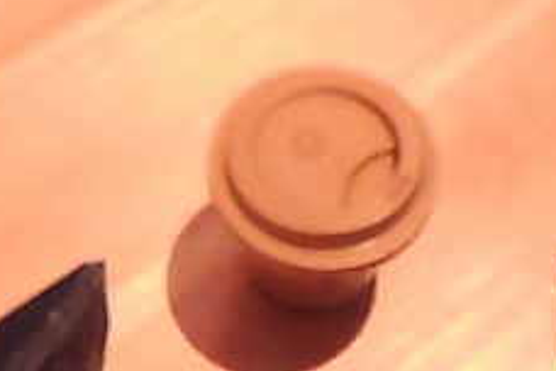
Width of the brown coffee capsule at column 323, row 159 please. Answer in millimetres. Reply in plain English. I'd say 29 mm.
